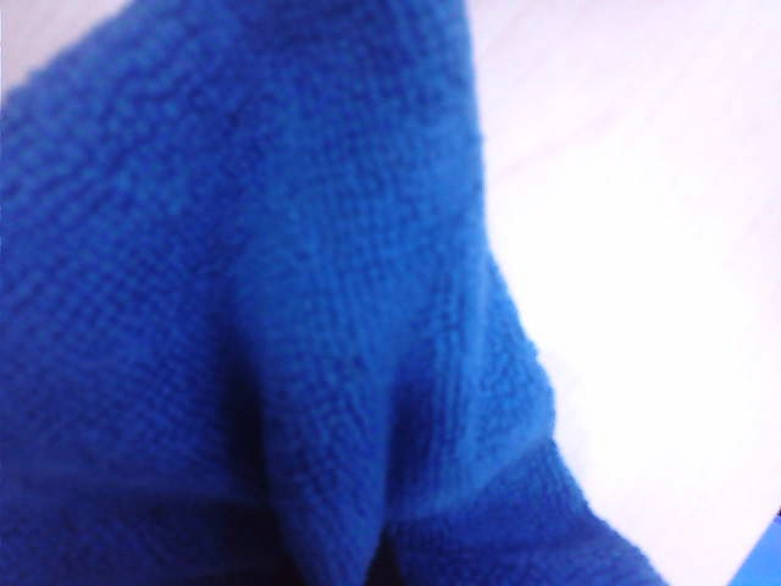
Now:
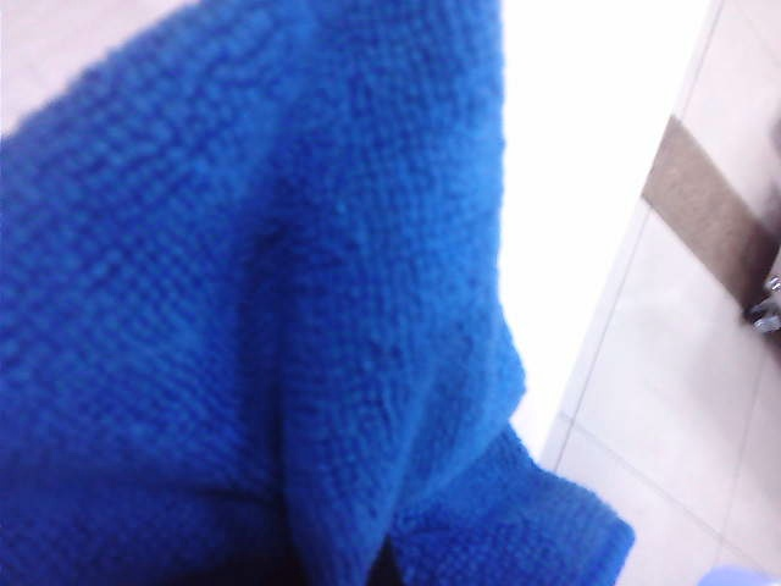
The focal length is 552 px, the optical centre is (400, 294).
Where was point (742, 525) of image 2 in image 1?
out of view
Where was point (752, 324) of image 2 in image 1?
out of view
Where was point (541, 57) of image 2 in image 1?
out of view
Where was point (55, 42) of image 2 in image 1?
out of view
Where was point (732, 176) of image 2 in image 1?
out of view
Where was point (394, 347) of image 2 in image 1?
moved
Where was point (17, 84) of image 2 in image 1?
out of view
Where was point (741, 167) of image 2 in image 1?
out of view
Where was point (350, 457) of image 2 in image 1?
moved
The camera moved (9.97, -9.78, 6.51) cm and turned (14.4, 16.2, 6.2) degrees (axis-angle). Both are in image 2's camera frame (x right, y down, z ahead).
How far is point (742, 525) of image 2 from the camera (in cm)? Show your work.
In image 1: out of view, so can't triangulate
Estimated depth ≈ 152.4 cm
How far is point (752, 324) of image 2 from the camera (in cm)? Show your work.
In image 1: out of view, so can't triangulate
Estimated depth ≈ 165.0 cm
